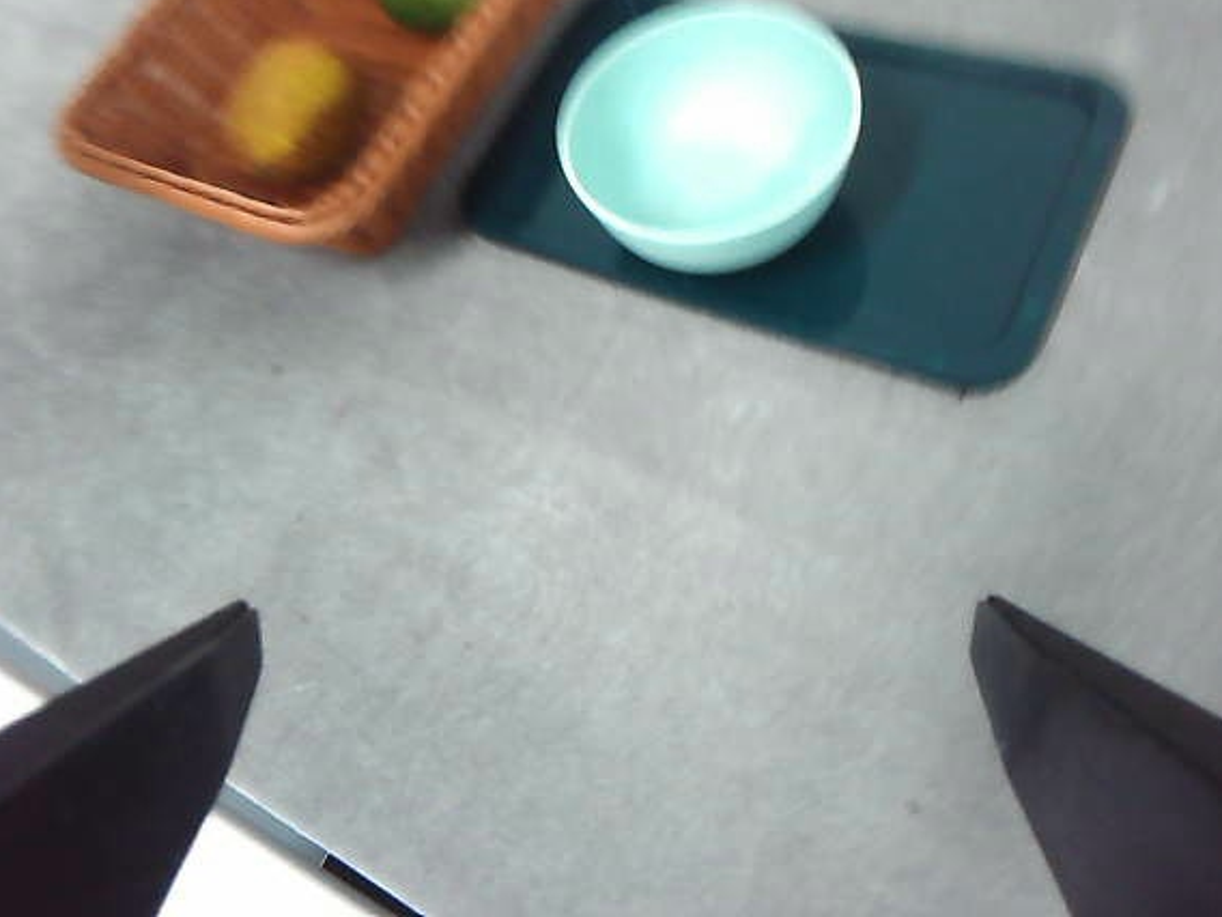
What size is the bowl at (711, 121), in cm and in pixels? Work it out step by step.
Physical span ≈ 12.2 cm
Edges: (610, 231), (818, 23)
Span in the image = √((818 - 610)² + (231 - 23)²) = 294 px
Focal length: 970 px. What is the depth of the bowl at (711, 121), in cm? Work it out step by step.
Distance = focal length × physical span / span in the image = 970 × 12.2 / 294 = 40.3 cm
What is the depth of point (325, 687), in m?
0.377
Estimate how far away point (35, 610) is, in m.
0.422
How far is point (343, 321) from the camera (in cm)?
45.4
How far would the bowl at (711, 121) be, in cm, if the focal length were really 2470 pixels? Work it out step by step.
Distance = focal length × physical span / span in the image = 2470 × 12.2 / 294 = 102.5 cm
